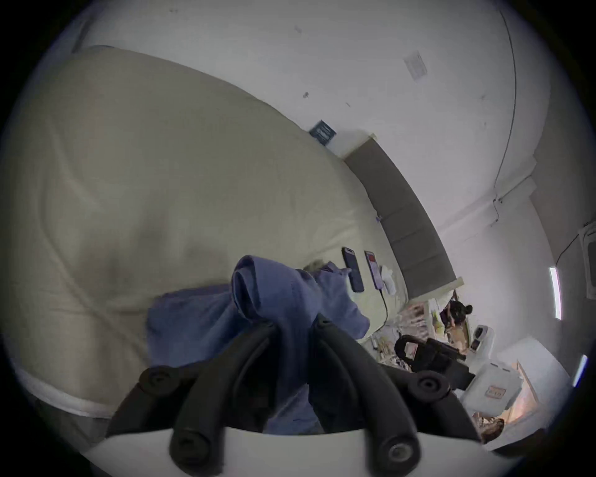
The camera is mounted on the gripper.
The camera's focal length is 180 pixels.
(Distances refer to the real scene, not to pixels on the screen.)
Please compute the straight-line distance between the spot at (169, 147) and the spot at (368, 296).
0.687 metres
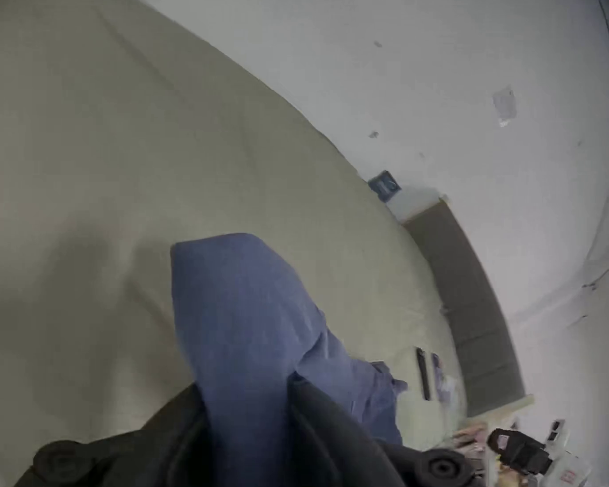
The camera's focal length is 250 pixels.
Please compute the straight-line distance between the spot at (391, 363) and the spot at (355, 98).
1.042 metres
